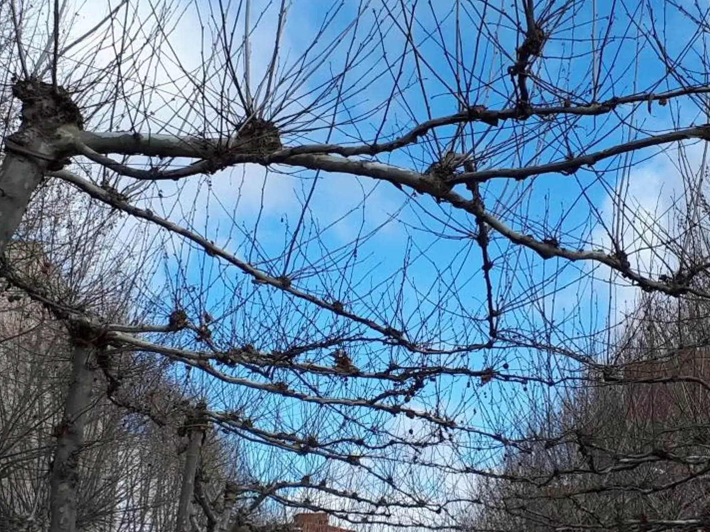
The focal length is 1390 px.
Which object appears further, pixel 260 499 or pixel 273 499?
pixel 273 499

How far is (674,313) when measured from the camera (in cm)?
1555

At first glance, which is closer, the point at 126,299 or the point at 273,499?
the point at 126,299

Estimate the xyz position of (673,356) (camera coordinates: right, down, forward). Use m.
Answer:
(2.94, 0.84, 12.70)

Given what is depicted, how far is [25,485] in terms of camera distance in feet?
115

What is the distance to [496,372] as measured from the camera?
1132cm

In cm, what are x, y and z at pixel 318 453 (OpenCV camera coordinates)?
(-40, 204, 1518)

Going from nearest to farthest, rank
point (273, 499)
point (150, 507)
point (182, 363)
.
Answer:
point (182, 363), point (273, 499), point (150, 507)

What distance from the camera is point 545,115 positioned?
671 centimetres

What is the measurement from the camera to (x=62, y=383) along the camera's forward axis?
19125mm

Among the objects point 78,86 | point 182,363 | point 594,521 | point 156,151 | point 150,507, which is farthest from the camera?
point 150,507

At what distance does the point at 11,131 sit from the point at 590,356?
6143 mm

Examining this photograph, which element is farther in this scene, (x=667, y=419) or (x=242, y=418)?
(x=667, y=419)

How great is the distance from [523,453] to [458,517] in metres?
22.8

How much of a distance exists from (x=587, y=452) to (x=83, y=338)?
468 centimetres

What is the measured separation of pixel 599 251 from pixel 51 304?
4037 mm

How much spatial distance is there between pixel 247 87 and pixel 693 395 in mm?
11322

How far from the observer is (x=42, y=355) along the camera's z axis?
21.8 meters

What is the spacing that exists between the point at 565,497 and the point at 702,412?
13.7ft

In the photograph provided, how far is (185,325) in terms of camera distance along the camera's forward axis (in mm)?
10566

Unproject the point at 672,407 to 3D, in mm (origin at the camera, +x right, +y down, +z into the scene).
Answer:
(4129, 1837, 17880)

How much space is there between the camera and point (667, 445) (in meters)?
15.1

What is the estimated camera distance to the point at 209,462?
2371 cm
